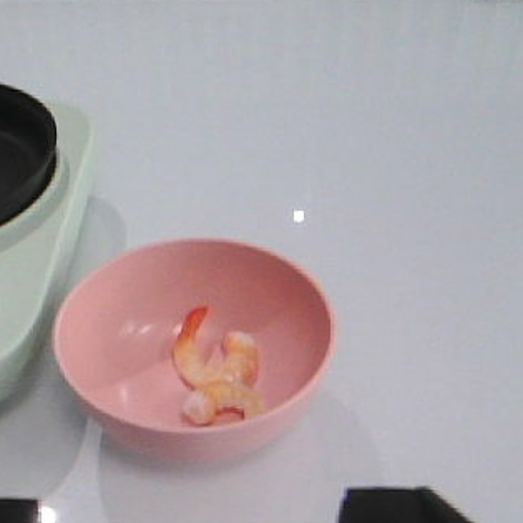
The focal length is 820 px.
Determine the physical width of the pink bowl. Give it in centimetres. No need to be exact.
13
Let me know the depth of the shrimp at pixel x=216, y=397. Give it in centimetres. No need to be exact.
40
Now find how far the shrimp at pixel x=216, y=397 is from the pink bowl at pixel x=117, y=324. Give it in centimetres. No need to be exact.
7
